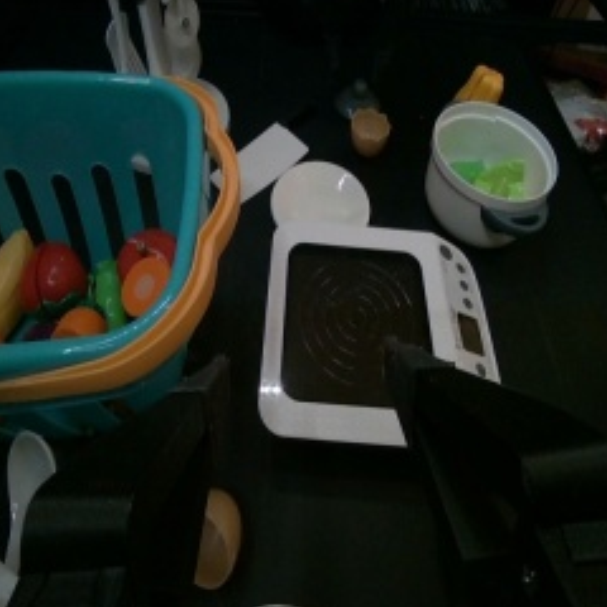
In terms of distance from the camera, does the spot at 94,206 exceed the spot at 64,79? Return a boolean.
True

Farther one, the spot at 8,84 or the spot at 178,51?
spot at 178,51

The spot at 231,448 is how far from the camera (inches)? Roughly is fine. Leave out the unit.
12

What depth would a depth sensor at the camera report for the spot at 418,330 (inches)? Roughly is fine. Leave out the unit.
13

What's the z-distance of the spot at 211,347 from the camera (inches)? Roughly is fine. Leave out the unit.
14

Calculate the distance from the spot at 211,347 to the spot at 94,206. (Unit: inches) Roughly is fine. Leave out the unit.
5

